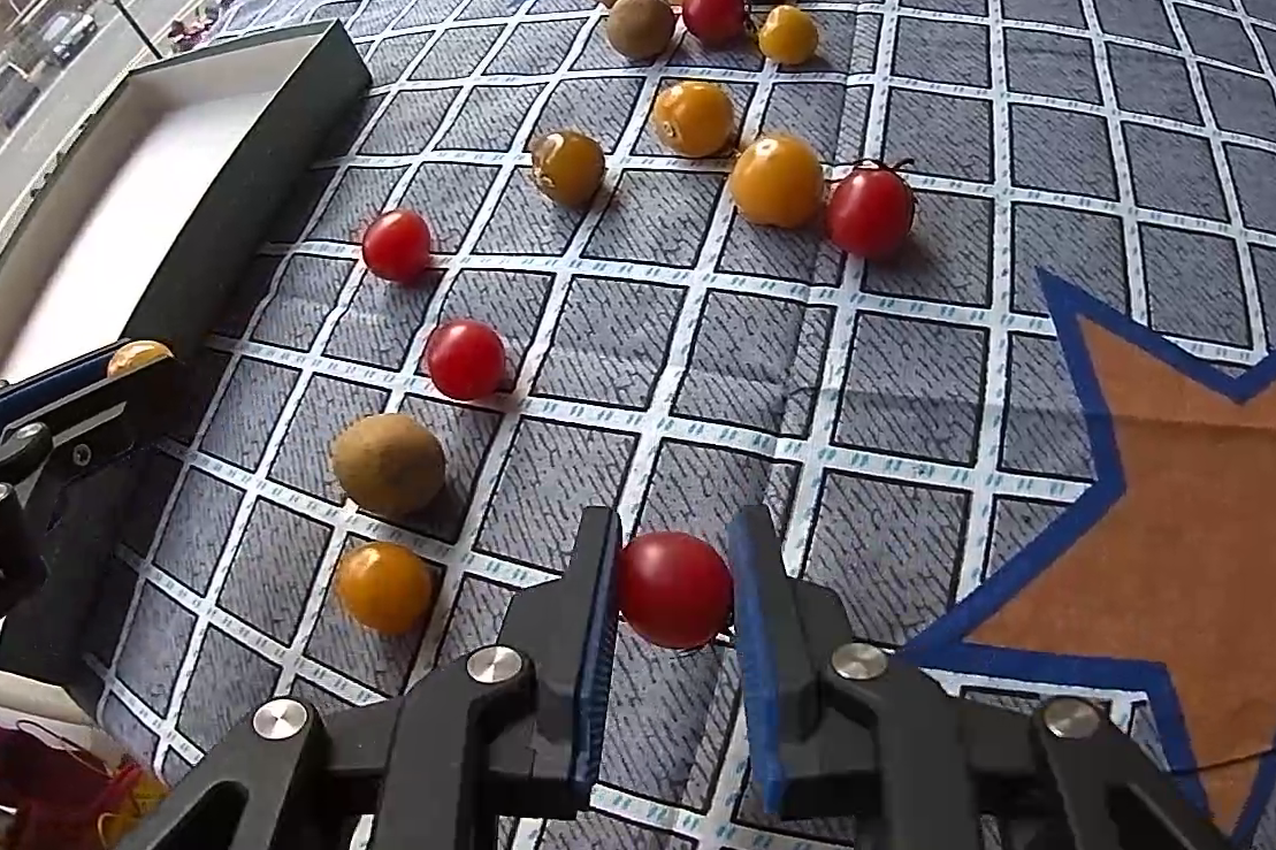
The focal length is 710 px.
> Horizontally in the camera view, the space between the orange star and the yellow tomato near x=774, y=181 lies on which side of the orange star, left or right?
left
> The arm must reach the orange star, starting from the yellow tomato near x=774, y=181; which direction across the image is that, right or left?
right
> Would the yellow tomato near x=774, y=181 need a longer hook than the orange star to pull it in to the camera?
yes
